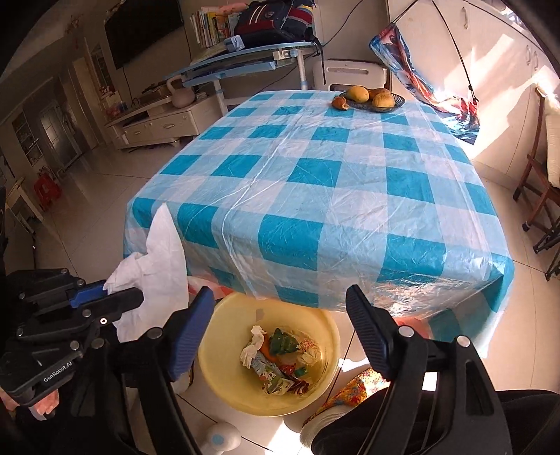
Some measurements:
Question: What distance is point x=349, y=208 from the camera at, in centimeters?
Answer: 19.1

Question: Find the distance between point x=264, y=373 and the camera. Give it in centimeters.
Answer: 37.6

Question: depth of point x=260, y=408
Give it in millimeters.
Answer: 228

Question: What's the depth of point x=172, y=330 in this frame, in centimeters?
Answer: 7.3

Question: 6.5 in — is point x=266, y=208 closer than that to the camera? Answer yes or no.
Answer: No.

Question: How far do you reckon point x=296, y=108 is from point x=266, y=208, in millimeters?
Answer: 313

